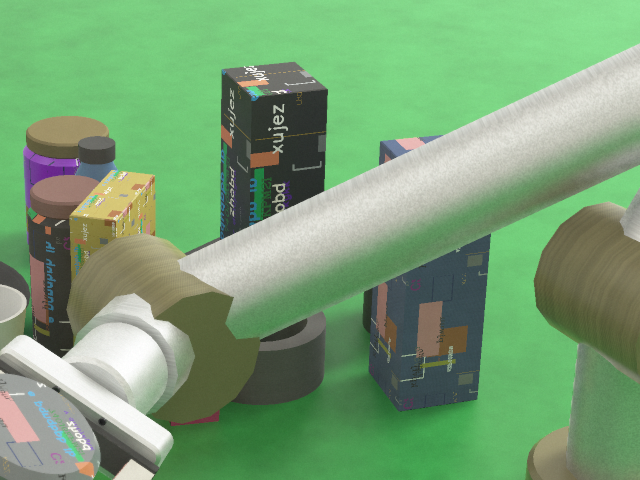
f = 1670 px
distance from camera to point x=287, y=478?
A. 212 cm B. 649 cm C. 371 cm D. 122 cm
D
point x=630, y=25 vs point x=358, y=304, which is further away
A. point x=630, y=25 B. point x=358, y=304
A
How far off is point x=170, y=96 from whoever took this picture?
A. 366 cm B. 195 cm
B
What distance is point x=409, y=186 from the camera at?
A. 57 cm B. 111 cm
B
Estimate depth: point x=215, y=356.
A. 195 cm B. 113 cm
B
Tell me how far into the scene point x=145, y=406 sits, measured from the camera.
A. 53 cm B. 211 cm C. 423 cm D. 105 cm
D
